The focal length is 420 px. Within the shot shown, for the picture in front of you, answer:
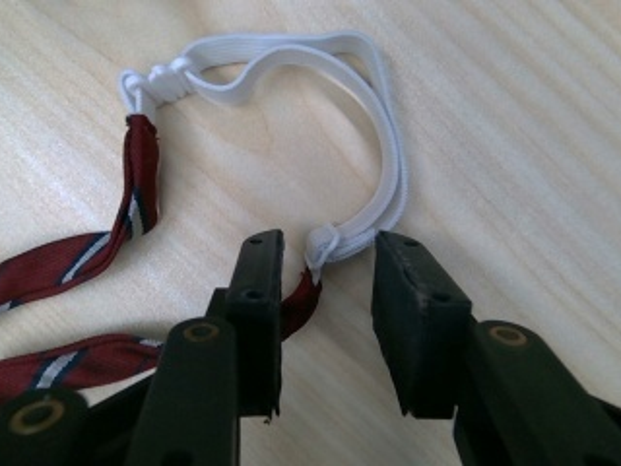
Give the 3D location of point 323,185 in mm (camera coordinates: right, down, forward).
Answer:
(3, -13, 117)

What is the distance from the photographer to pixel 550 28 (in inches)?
4.54

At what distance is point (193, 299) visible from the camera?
118 millimetres

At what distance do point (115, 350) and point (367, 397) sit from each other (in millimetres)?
72

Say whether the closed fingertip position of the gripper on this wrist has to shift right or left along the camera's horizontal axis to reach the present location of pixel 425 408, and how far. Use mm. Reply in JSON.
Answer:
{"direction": "right", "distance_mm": 18}

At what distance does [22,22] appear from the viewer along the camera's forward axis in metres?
0.112

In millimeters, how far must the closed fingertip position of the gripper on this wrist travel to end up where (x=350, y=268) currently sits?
11

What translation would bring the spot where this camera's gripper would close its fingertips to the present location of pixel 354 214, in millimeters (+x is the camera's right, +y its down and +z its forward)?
(10, -12, 5)

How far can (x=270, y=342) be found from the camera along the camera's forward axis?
0.234 feet

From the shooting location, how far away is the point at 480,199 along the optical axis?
118 millimetres

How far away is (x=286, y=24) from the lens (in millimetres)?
114

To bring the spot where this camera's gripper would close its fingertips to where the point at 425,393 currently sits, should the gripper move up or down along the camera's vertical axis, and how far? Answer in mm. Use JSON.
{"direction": "down", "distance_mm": 21}

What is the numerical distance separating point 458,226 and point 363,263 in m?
0.028

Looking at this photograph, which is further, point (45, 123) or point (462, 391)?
point (45, 123)

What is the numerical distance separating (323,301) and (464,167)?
0.054 meters

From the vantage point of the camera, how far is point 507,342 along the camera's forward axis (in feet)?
0.220

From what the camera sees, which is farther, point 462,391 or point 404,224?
point 404,224

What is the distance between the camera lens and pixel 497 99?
4.59 inches

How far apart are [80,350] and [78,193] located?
1.73 inches

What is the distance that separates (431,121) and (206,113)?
0.062 m

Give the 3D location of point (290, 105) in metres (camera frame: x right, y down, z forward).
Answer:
(-0.006, -0.035, 0.115)

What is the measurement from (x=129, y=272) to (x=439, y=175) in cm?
9.1

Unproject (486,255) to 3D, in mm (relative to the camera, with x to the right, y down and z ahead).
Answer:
(48, 6, 119)

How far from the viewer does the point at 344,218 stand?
0.117 metres
